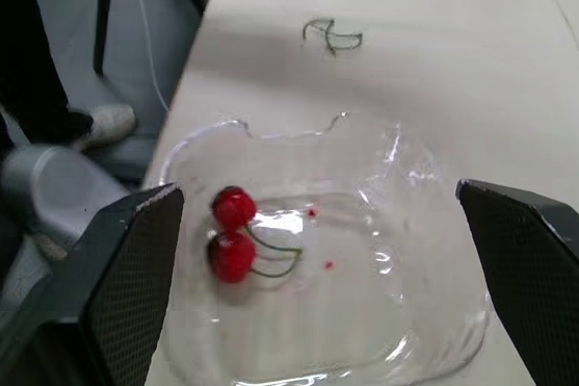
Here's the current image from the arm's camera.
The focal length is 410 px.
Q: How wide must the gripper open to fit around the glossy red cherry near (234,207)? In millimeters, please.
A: Around 25 mm, I'd say.
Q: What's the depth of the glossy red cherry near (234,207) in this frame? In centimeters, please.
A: The glossy red cherry near (234,207) sits about 25.6 cm away.
